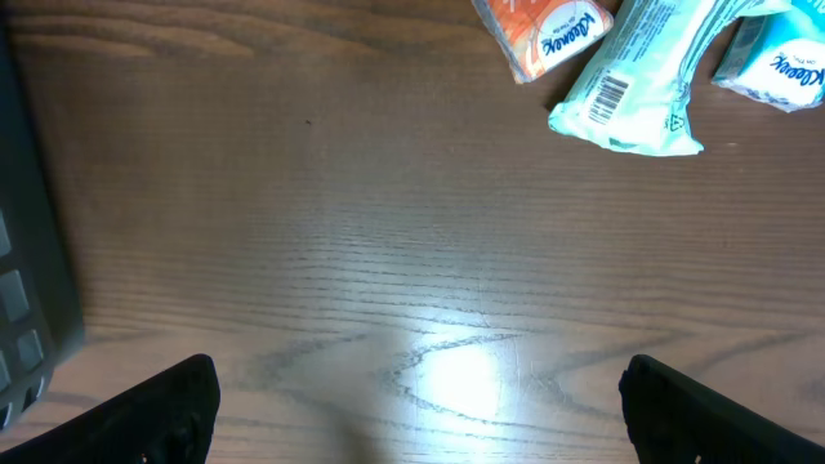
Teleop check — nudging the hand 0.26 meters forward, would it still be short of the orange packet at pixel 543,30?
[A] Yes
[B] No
B

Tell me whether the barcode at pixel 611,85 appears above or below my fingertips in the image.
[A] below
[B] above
B

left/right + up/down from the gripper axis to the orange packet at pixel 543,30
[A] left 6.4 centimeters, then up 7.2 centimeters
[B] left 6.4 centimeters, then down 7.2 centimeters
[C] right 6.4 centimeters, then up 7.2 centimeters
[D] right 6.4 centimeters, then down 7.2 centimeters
C

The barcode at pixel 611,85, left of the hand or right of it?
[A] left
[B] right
B

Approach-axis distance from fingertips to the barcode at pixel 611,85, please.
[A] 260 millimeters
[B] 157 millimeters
B

